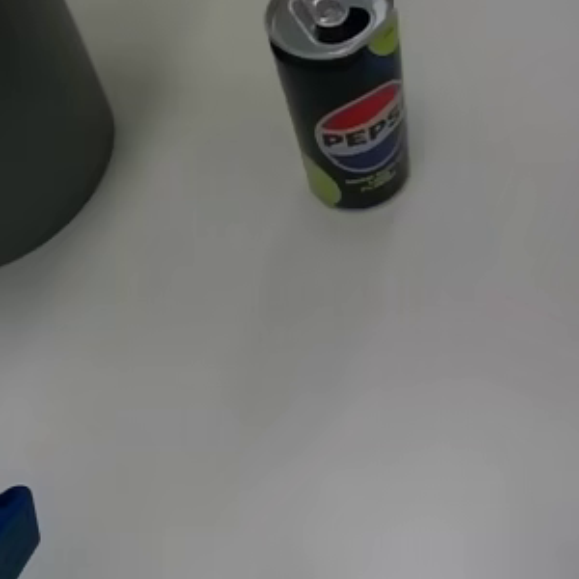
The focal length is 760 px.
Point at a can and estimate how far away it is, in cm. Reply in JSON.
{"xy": [336, 47], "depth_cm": 28.9}
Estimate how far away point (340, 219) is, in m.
0.374
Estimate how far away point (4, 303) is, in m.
0.381
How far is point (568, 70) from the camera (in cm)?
39.8
